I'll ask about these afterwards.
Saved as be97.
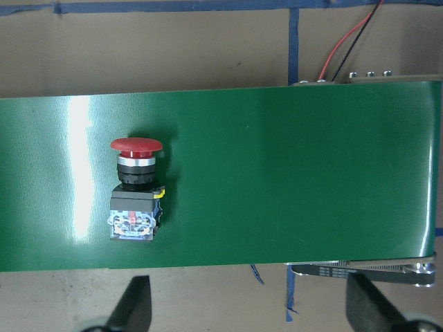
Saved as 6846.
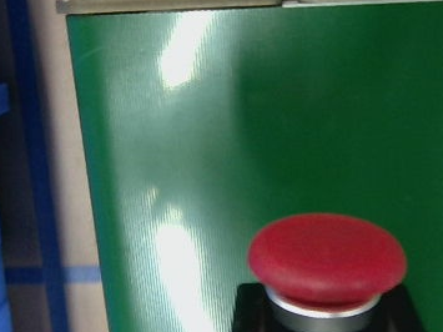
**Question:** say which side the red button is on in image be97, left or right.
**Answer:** Left

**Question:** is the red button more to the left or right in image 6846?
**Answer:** Right

